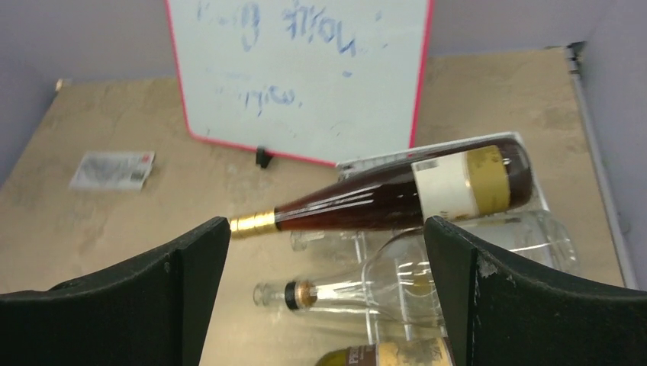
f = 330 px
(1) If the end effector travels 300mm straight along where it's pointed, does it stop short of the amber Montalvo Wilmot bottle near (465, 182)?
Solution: no
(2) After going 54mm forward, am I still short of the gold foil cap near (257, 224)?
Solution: yes
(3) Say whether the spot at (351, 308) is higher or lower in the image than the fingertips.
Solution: lower
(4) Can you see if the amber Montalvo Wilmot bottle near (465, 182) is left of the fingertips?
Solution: no
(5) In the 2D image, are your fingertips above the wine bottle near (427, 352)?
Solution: yes
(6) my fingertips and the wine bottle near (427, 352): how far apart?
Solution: 187mm
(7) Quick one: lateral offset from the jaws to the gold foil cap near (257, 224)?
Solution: 80mm to the left
